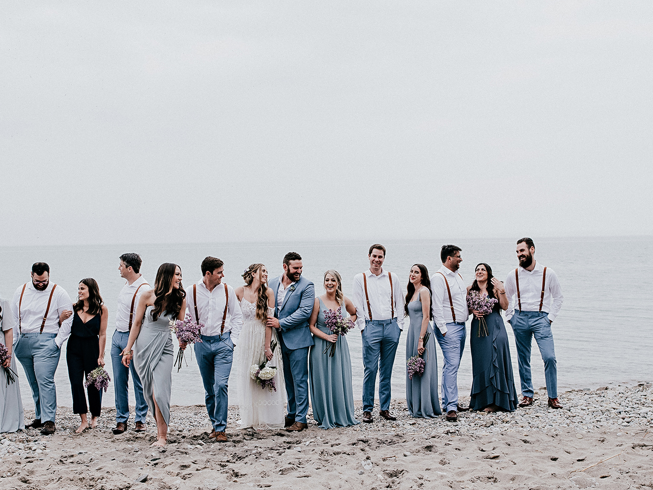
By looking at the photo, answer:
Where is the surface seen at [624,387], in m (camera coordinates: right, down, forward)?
(5.27, 2.53, 11.95)

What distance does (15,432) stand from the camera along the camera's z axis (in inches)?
309

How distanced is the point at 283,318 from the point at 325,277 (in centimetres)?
81

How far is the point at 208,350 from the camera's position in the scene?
7209mm

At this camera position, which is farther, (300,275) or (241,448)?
(300,275)

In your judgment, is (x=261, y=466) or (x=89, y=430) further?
(x=89, y=430)

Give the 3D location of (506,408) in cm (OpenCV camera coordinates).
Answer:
(237, 217, 885)

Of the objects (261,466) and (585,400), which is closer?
(261,466)

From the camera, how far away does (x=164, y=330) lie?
7.11 metres

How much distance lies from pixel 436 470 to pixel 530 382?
12.6 feet

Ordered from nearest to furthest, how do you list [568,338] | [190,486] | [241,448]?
[190,486] < [241,448] < [568,338]

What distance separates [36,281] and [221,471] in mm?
3565

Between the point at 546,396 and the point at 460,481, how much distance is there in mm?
5784

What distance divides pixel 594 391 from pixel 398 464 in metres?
6.71

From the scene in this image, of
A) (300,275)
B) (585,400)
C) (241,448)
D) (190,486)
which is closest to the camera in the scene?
(190,486)

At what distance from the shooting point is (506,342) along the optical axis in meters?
8.86

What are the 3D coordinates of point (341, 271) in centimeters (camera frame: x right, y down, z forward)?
(133, 244, 6100)

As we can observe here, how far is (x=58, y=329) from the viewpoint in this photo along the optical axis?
316 inches

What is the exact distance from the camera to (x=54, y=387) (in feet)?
25.7

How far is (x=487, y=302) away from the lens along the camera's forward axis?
8.76 metres

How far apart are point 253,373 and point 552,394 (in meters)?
4.07

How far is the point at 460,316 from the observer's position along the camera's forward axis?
8666 millimetres

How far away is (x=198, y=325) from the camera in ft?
23.4
